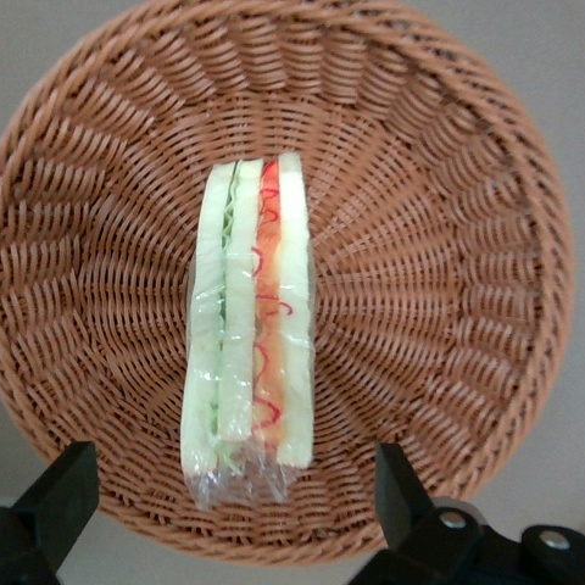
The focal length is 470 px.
Query: What is the depth gap between the gripper fingertips and the sandwich, along the approach direction only in m? Leave out the unit.
Result: 0.026
